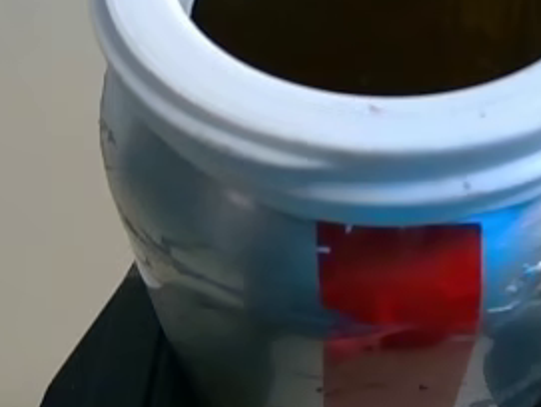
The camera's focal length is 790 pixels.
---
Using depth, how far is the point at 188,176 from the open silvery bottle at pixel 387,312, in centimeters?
1.9
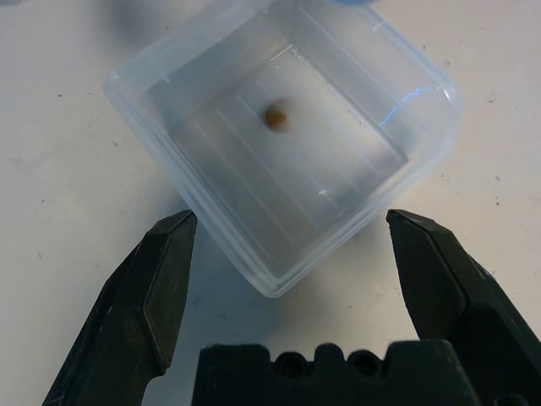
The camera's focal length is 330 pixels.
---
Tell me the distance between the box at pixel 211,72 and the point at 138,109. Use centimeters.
4.5
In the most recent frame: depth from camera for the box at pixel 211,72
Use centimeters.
18.7
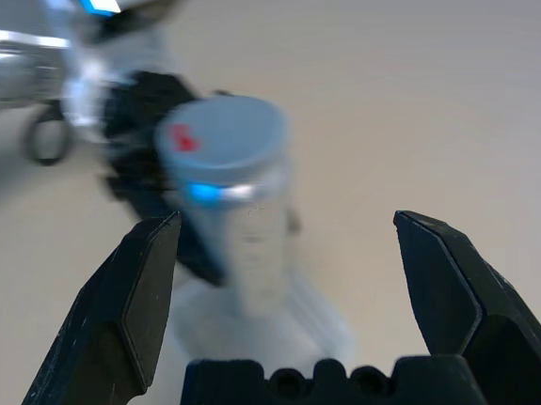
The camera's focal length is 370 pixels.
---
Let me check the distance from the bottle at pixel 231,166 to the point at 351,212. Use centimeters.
23.3
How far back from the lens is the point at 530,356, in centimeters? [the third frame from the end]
7.3
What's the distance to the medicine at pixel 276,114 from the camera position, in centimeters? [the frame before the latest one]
17.7
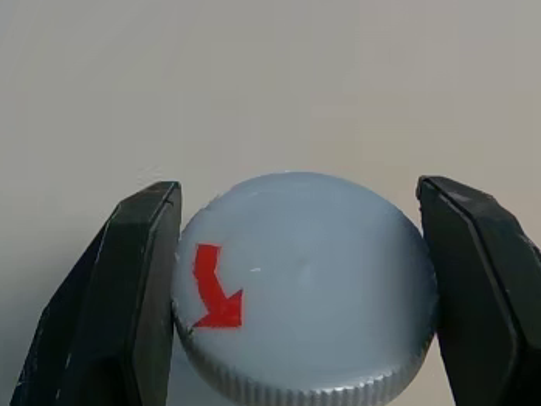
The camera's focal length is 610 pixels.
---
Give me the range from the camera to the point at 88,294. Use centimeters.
8.8
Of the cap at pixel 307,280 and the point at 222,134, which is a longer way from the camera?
point at 222,134
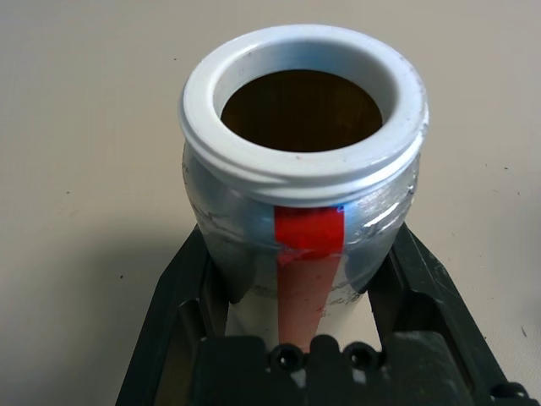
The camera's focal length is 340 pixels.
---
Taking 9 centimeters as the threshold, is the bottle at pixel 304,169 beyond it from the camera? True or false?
False.
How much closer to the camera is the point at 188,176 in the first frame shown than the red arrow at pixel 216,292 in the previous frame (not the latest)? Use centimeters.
4.8
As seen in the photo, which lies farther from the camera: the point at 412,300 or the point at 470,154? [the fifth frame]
point at 470,154
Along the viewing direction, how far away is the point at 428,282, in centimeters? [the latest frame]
7.8
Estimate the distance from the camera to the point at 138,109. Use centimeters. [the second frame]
18.5
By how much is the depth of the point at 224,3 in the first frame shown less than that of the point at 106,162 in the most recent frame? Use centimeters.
10.9
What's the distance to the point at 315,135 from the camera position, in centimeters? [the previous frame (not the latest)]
19.2
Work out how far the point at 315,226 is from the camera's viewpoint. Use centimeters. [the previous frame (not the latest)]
12.0
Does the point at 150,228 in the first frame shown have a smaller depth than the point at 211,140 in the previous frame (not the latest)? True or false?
True.
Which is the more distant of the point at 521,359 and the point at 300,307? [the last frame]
point at 521,359
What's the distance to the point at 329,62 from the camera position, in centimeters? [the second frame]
17.9
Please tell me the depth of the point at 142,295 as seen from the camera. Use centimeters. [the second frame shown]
7.8
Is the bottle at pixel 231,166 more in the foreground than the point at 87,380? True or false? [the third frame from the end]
False.
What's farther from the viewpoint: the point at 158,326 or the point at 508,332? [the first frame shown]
point at 158,326
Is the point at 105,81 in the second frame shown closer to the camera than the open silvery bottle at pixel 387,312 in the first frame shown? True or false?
False.
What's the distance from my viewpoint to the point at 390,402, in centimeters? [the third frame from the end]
5.7
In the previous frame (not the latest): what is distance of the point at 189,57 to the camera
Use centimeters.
21.9
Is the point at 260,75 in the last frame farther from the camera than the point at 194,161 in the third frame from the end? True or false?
False.
